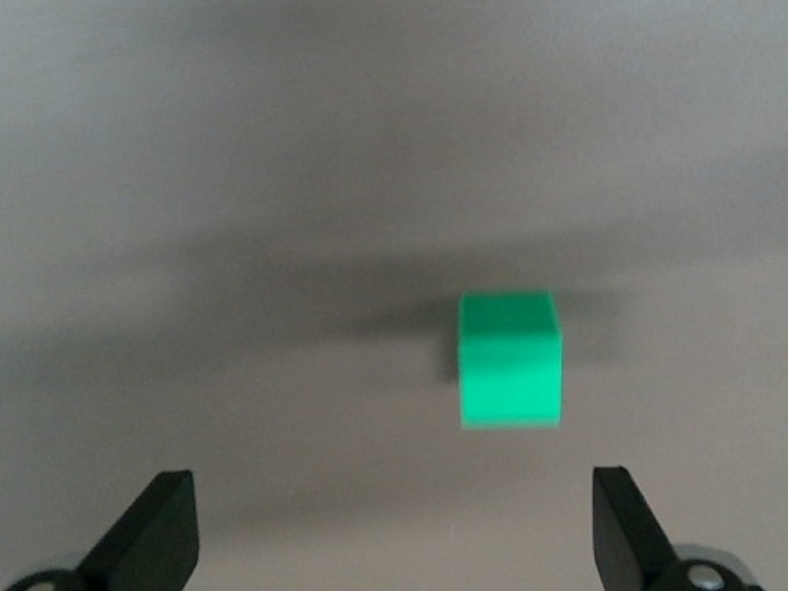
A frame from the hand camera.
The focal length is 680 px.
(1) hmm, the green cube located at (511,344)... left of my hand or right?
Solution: right
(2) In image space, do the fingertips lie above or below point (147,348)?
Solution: below
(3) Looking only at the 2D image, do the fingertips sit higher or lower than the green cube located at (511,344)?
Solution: lower
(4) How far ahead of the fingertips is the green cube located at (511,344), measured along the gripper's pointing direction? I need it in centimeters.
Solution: 7.0
